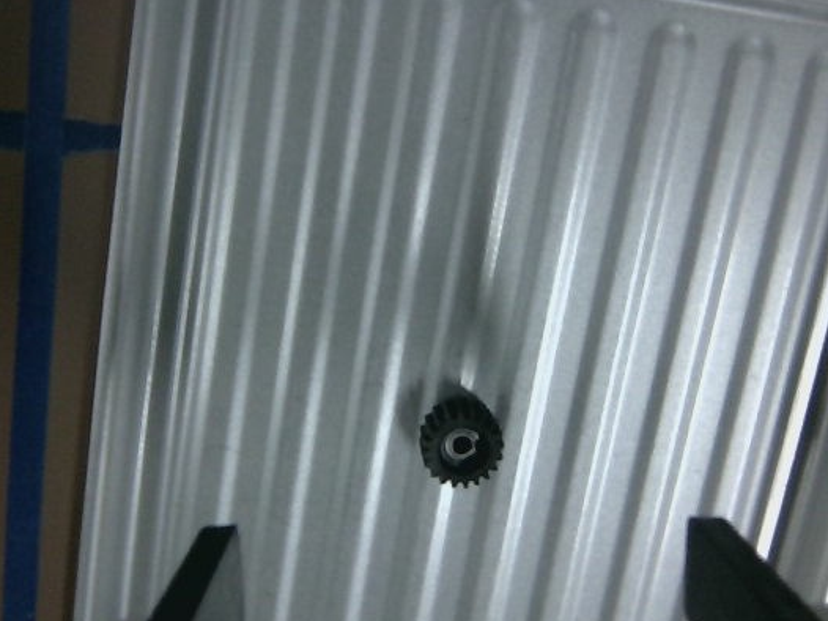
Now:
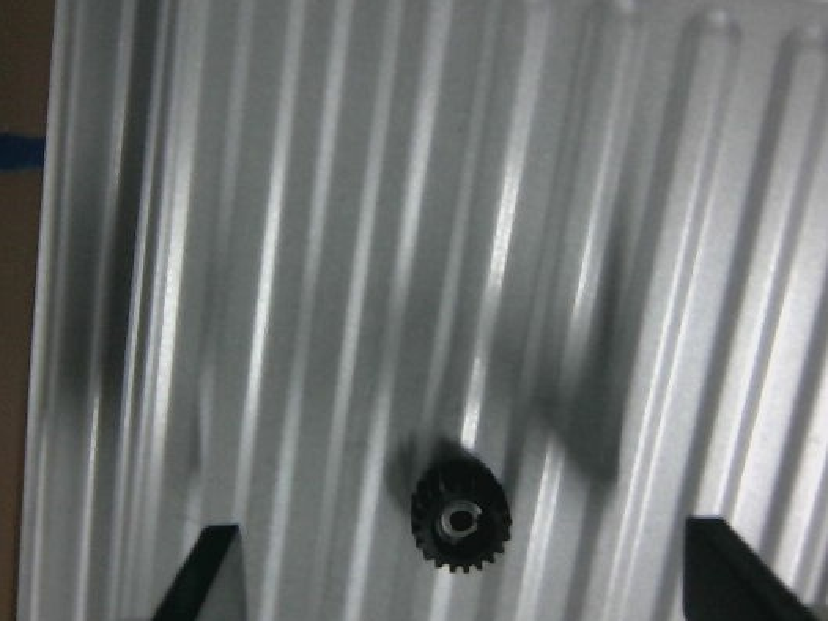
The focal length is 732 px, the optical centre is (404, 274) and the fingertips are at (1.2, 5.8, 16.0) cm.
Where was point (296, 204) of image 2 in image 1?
[328, 181]
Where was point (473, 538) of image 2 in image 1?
[471, 459]
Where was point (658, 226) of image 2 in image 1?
[627, 199]
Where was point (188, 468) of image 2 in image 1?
[230, 405]
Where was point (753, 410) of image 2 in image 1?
[703, 353]
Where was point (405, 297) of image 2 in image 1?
[417, 259]
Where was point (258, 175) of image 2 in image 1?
[296, 157]
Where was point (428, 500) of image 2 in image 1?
[435, 426]
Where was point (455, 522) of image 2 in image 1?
[457, 446]
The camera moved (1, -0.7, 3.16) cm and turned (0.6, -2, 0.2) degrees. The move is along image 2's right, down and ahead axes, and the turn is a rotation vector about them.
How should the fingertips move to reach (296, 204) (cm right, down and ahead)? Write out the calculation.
Match in image 1: (328, 181)
Lens distortion: small
With the camera's turn undone = (328, 181) rotated by (-0.6, 2, -0.2) degrees = (354, 189)
Parallax in x = 354 - 296 = 58 px
Pixels from centre = 354 - 404 = -50 px
Depth = (focal length * move right - pixels from centre * move ahead) / parallax = (732 * 1 - (-50) * 3.16) / 58 = (732 - (-158)) / 58 = 890 / 58 = 15.3 cm
Right of the camera = (x - centre x) * depth / focal length = (296 - 404) * 15.3 / 732 = -2.3 cm
Down from the camera = (y - centre y) * depth / focal length = (204 - 274) * 15.3 / 732 = -1.5 cm
From the fingertips = (right, down, depth) - fingertips = (-2.3, -1.5, 15.3) - (1.2, 5.8, 16.0) = (-3.5, -7.3, -0.7) cm
Would closing now pinch that exact spot? no
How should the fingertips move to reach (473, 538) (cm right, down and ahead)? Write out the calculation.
Match in image 1: (471, 459)
Lens distortion: small
With the camera's turn undone = (471, 459) rotated by (-0.6, 2, -0.2) degrees = (498, 468)
Parallax in y = 468 - 538 = -70 px
Pixels from centre = 468 - 274 = 194 px
Depth = (focal length * move down - pixels from centre * move ahead) / parallax = (732 * (-0.7) - 194 * 3.16) / (-70) = (-512.4 - 613.04) / (-70) = -1125.44 / (-70) = 16.1 cm
Right of the camera = (x - centre x) * depth / focal length = (473 - 404) * 16.1 / 732 = 1.5 cm
Down from the camera = (y - centre y) * depth / focal length = (538 - 274) * 16.1 / 732 = 5.8 cm
From the fingertips = (right, down, depth) - fingertips = (1.5, 5.8, 16.1) - (1.2, 5.8, 16.0) = (0.3, 0.0, 0.1) cm
Would closing now pinch that exact spot? yes
